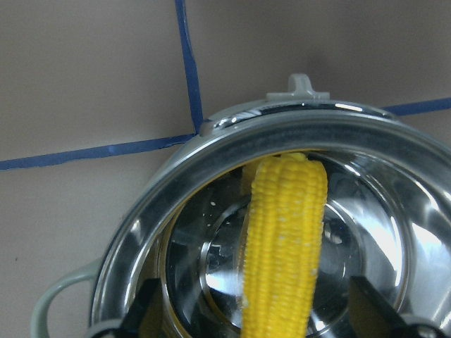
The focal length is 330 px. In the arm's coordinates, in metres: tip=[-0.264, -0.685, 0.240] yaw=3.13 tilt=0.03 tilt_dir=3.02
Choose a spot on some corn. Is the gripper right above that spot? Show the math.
Corn: pixel (289, 197)
Where the gripper would land: (246, 258)
Offset right in the image ≈ 0.024 m
Offset up in the image ≈ 0.039 m
Image right, in the arm's axes = (cos(yaw), sin(yaw)) = (cos(3.13), sin(3.13)) = (-1.000, 0.012)
Image up, in the arm's axes = (-sin(yaw), cos(yaw)) = (-0.012, -1.000)
Move = offset right · image right + offset up · image up = 0.024 · (-1.000, 0.012) + 0.039 · (-0.012, -1.000) = (-0.024, -0.039) m
Target = tip + move = (-0.264, -0.685) + (-0.024, -0.039) = (-0.288, -0.724) m
Distance to move = √((-0.024)² + (-0.039)²) = 0.046 m
Lined up (within 0.02 m)? 0.046 ≥ 0.02, so no
